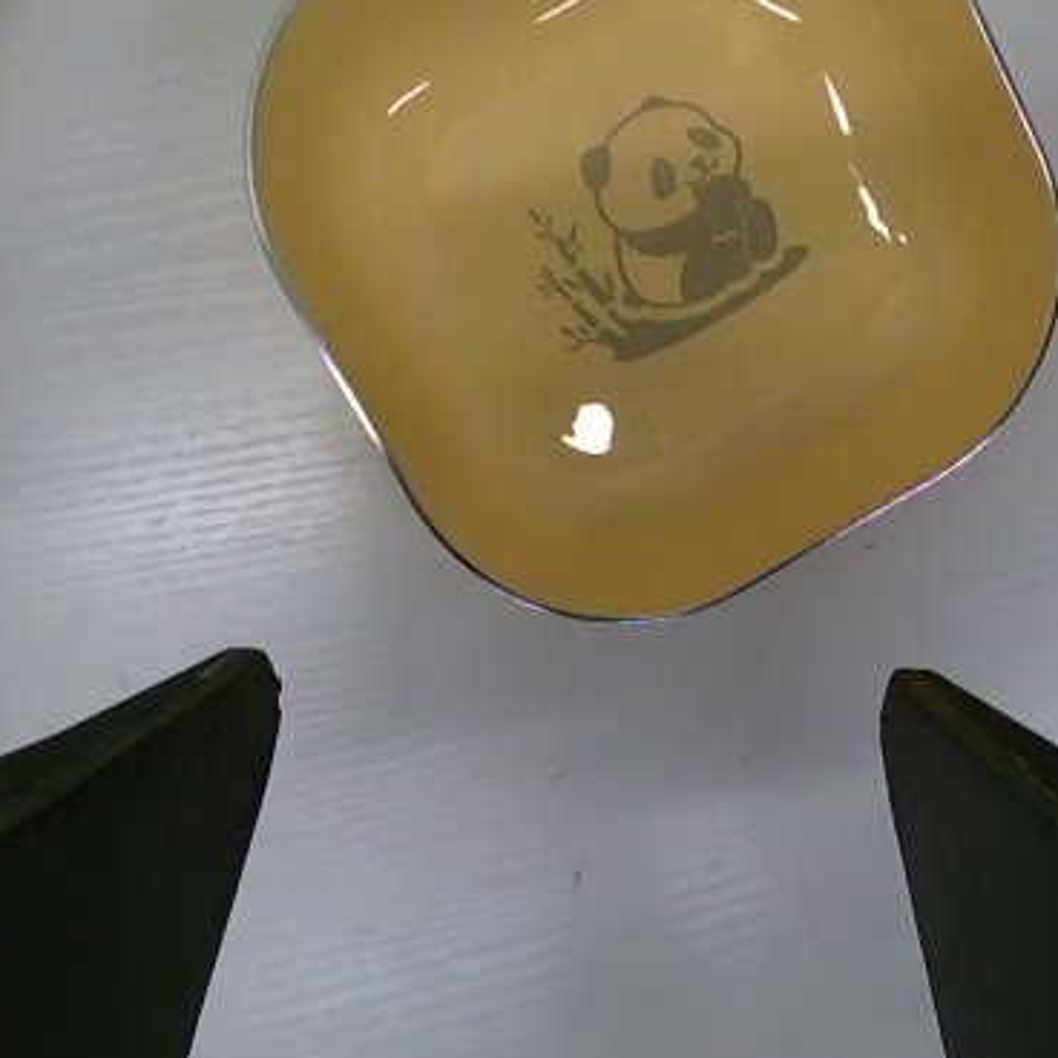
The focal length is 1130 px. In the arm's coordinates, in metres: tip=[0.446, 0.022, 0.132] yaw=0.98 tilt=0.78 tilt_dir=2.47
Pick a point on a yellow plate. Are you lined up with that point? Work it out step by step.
Yellow plate: at (651, 234)
Where the gripper would land, going straight down: (556, 600)
Offset right in the picture ≈ 0.021 m
Offset up in the picture ≈ 0.078 m
Picture right, in the arm's axes = (cos(yaw), sin(yaw)) = (cos(0.98), sin(0.98)) = (0.557, 0.830)
Picture up, in the arm's axes = (-sin(yaw), cos(yaw)) = (-0.830, 0.557)
Move = offset right × picture right + offset up × picture up = 0.021 × (0.557, 0.830) + 0.078 × (-0.830, 0.557) = (-0.053, 0.061) m
New position = tip + move = (0.446, 0.022) + (-0.053, 0.061) = (0.393, 0.083) m
Distance to move = √((-0.053)² + 0.061²) = 0.081 m
Lined up (within 0.02 m)? 0.081 ≥ 0.02, so no
